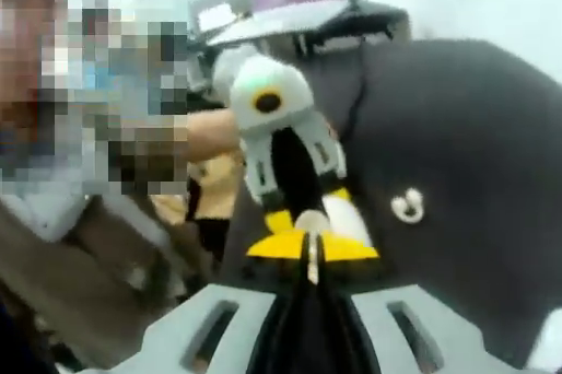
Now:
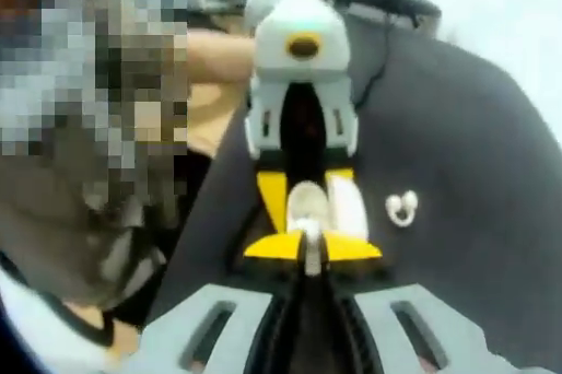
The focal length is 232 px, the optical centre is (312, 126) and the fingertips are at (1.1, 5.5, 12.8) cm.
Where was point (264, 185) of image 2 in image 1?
[272, 224]
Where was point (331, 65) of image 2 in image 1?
[298, 107]
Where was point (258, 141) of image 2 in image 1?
[258, 190]
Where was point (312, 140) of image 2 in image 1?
[305, 174]
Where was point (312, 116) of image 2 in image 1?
[299, 154]
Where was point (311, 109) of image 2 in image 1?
[297, 149]
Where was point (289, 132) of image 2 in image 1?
[283, 175]
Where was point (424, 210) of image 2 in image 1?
[434, 201]
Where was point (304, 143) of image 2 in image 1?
[299, 179]
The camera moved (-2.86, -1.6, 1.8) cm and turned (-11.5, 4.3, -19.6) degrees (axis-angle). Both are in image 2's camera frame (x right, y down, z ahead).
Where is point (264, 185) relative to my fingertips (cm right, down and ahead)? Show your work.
Same point in image 1: (272, 224)
Lens distortion: too large to triangulate
Depth by eye ≈ 16.0 cm
Right of the camera ≈ -3.5 cm
Down from the camera ≈ 4.3 cm
From the fingertips = (right, down, depth) − fingertips = (-3.5, 4.3, 16.0) − (1.1, 5.5, 12.8) = (-4.6, -1.2, 3.2) cm
Between the fingers? no
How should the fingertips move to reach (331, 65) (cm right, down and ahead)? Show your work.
Same point in image 1: (298, 107)
Lens distortion: small
Without the rotation = (298, 107) rotated by (11.5, -4.3, 19.6) degrees = (296, 52)
Disparity in x = 296 − 331 = -35 px
Pixels from centre = 296 − 312 = -16 px
Depth = (focal length × move right − pixels from centre × move ahead) / disparity = (232 × (-2.86) − (-16) × 1.8) / (-35) = (-663.52 − (-28.8)) / (-35) = -634.72 / (-35) = 18.1 cm
Right of the camera = (x − centre x) × depth / focal length = (331 − 312) × 18.1 / 232 = 1.5 cm
Down from the camera = (y − centre y) × depth / focal length = (65 − 126) × 18.1 / 232 = -4.8 cm
From the fingertips = (right, down, depth) − fingertips = (1.5, -4.8, 18.1) − (1.1, 5.5, 12.8) = (0.4, -10.3, 5.3) cm
Between the fingers? no
